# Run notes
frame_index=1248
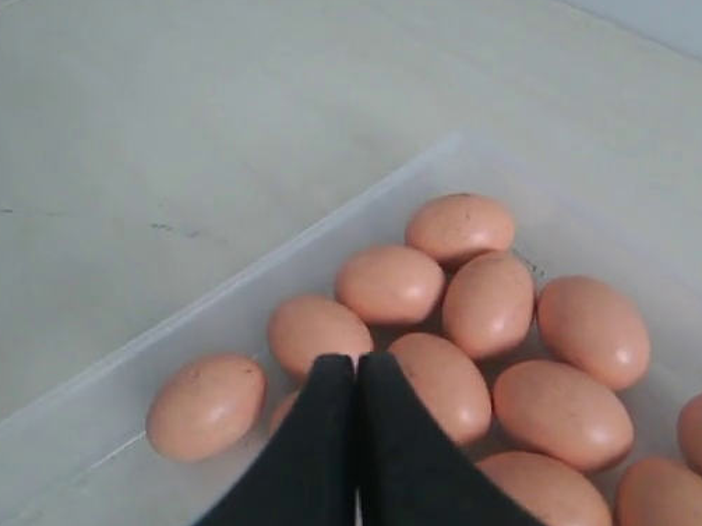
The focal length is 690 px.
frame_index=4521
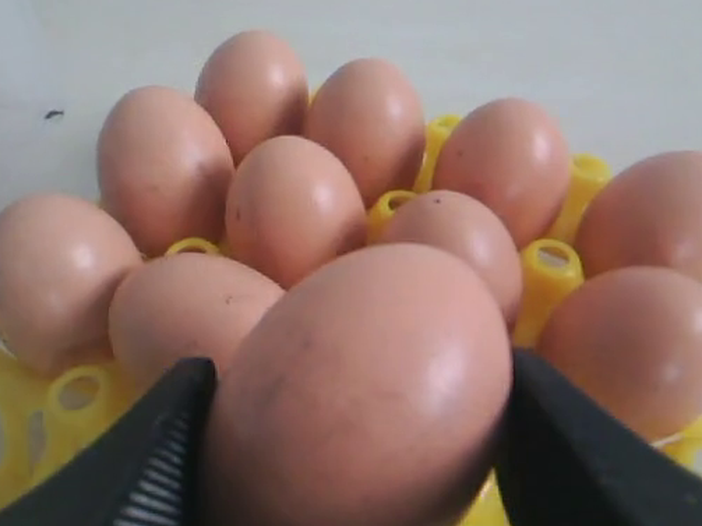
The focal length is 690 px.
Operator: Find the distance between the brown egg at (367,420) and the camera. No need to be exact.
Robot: 9 centimetres or so.
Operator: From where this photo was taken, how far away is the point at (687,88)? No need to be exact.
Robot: Estimated at 34 centimetres.
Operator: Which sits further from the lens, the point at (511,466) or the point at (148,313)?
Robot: That would be the point at (148,313).
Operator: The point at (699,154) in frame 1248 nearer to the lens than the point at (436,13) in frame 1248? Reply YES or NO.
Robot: YES.
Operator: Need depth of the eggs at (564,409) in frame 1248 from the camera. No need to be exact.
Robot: Around 29 centimetres.
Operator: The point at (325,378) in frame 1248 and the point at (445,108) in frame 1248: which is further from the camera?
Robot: Probably the point at (445,108) in frame 1248.
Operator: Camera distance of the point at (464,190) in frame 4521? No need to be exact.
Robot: It's 21 centimetres away.
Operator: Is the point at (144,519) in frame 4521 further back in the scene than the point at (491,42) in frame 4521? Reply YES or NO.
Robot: NO.
